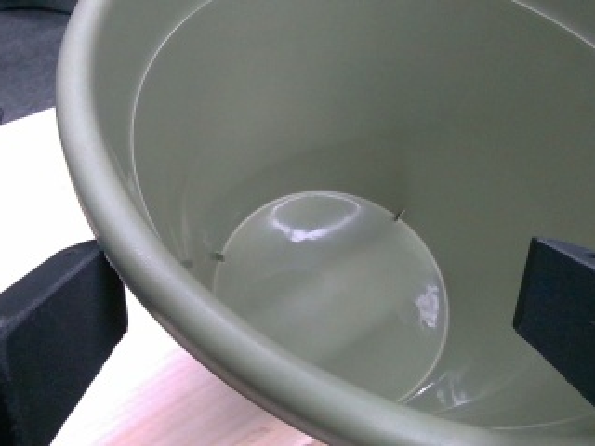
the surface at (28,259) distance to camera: 27cm
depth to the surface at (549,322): 8cm
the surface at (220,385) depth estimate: 25cm
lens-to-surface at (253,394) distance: 6cm
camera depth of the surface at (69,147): 8cm
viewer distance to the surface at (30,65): 133cm
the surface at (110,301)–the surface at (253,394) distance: 3cm
